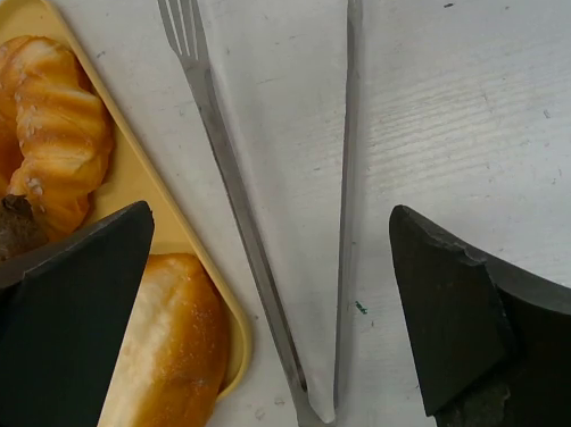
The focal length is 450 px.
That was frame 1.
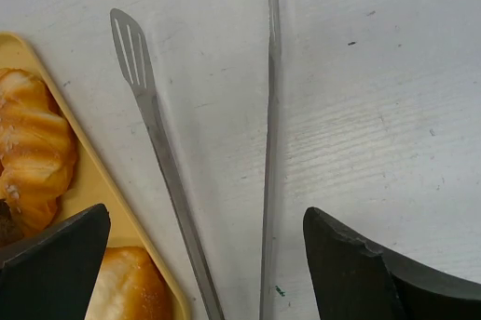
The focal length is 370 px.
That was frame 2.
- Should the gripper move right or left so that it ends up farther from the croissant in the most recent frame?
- Right.
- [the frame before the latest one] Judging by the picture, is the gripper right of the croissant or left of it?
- Right.
